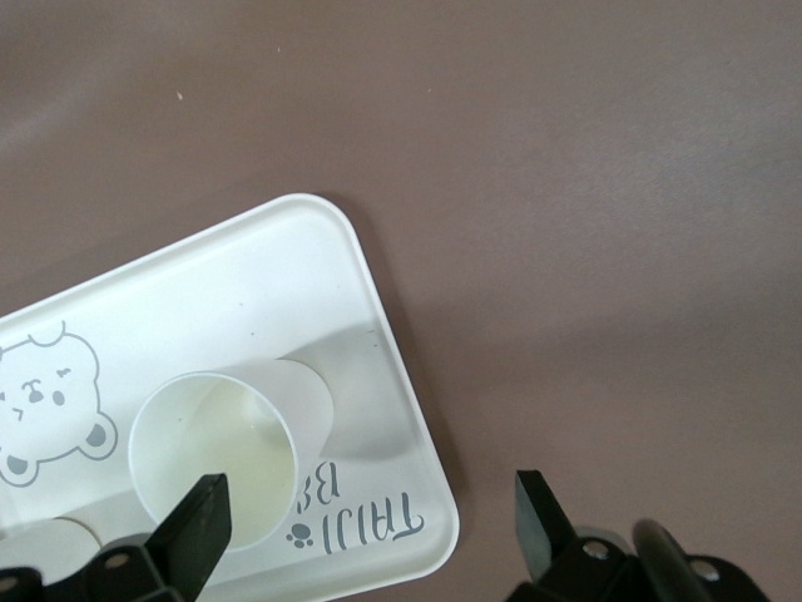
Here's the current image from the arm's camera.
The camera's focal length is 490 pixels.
### If the cream bear tray located at x=271, y=285 gets towed away from the middle of the image, which side goes last, right or left?
Right

### Which edge of the cup, left or right as the camera sees it, should a person grab to hold it at the end farthest from the gripper?
Left

### Which way should the gripper move sideways to bump into the cup, left or right, from the camera's view?
Left

